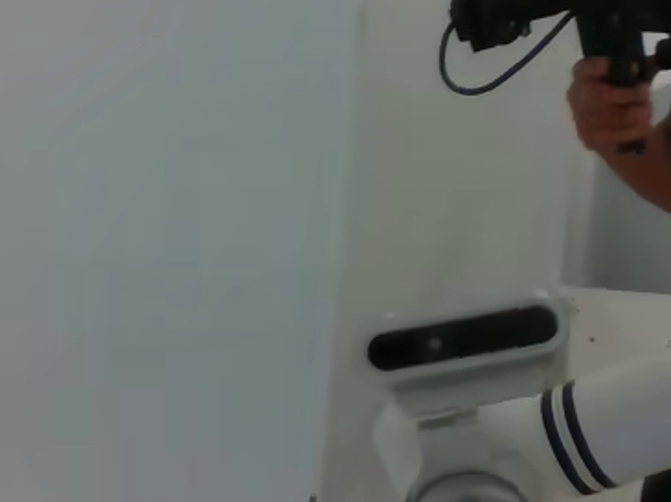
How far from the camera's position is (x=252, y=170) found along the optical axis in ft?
2.693

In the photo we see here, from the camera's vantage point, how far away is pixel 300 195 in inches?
32.30

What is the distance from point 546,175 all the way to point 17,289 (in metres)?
0.856

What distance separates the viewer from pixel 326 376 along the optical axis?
82.6 centimetres

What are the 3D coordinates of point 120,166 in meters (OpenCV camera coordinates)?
(-0.159, -0.063, 0.821)

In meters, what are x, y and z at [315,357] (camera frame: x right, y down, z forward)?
(-0.015, 0.079, 0.823)

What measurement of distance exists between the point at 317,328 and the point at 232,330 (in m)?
0.062

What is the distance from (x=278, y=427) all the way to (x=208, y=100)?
9.73 inches

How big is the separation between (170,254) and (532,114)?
2.625 feet

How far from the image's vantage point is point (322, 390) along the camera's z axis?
826 millimetres

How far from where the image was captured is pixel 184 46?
32.47 inches

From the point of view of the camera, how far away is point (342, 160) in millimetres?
825

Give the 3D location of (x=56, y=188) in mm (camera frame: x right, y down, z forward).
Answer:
(-207, -46, 820)

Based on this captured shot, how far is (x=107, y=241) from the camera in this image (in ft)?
2.688

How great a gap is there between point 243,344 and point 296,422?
0.226ft

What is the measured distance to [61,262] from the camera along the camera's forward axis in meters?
0.819

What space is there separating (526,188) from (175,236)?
0.766m

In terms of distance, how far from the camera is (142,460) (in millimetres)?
821
